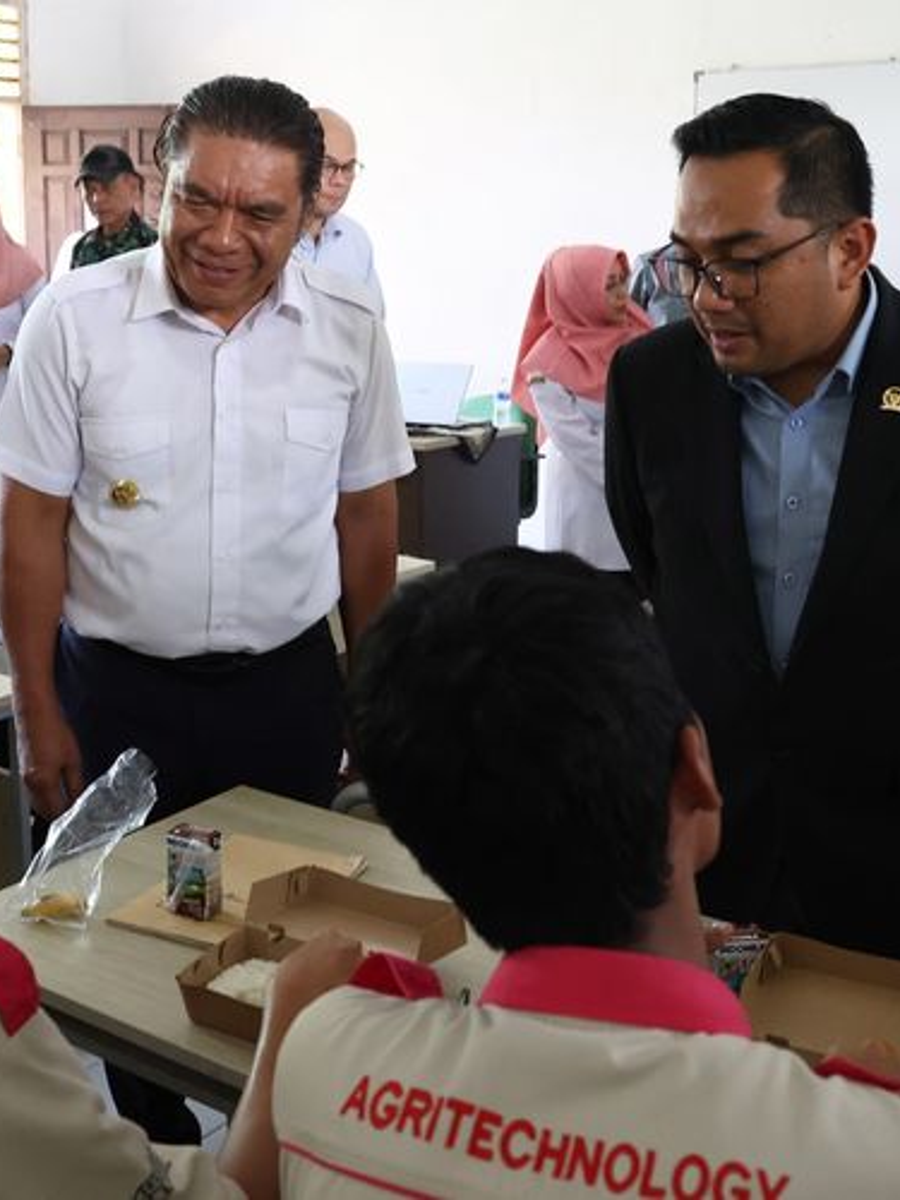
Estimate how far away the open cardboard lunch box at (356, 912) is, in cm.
167.7
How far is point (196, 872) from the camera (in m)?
1.71
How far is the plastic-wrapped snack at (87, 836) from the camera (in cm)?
183.7
